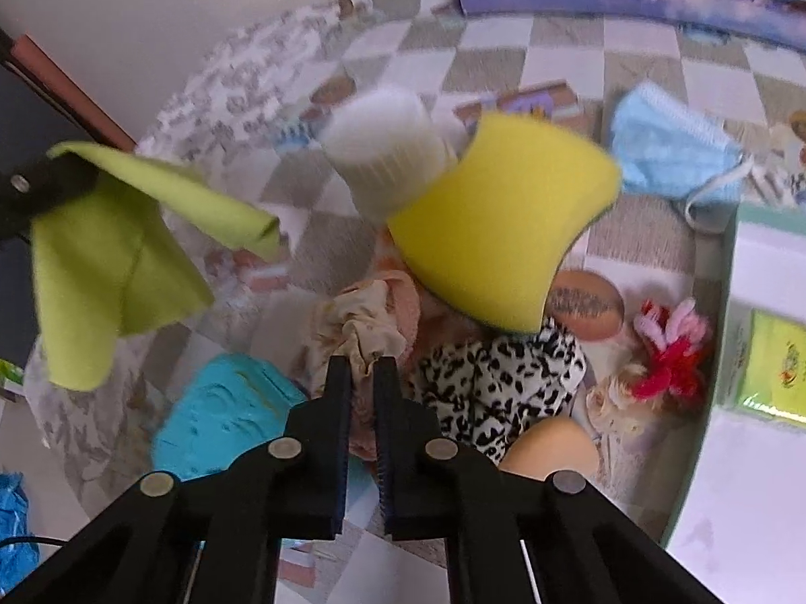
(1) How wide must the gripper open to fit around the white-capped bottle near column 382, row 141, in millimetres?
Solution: 47 mm
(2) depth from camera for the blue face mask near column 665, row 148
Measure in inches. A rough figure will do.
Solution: 7 in
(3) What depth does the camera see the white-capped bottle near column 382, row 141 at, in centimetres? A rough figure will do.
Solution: 17 cm
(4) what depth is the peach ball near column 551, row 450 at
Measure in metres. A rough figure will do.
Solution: 0.14 m
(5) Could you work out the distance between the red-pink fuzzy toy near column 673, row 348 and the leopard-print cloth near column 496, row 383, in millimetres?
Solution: 90 mm
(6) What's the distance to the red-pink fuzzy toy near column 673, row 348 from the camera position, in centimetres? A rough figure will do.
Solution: 14 cm
